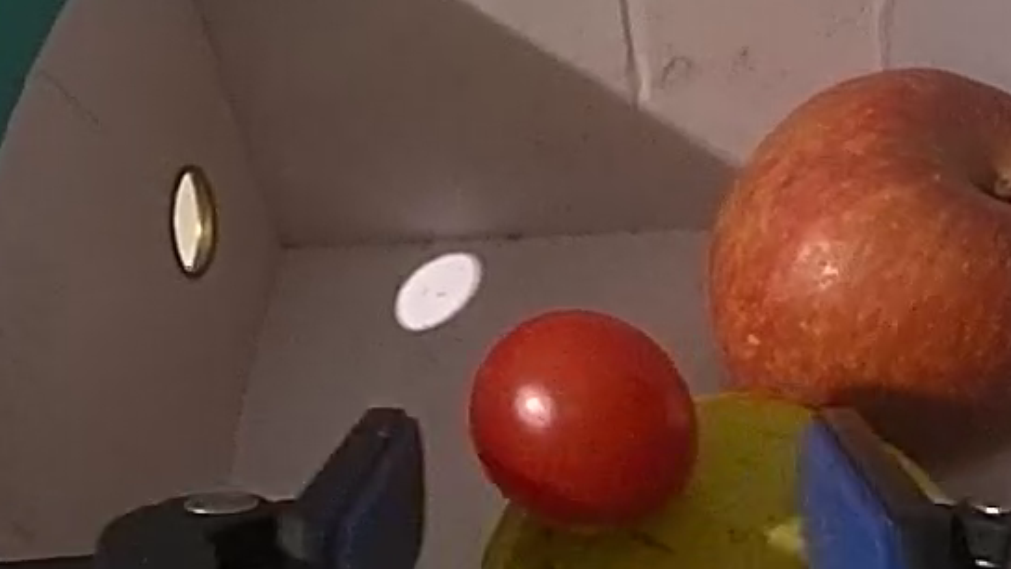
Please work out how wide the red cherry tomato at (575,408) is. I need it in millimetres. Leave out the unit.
25
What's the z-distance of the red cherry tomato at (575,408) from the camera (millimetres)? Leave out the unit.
145
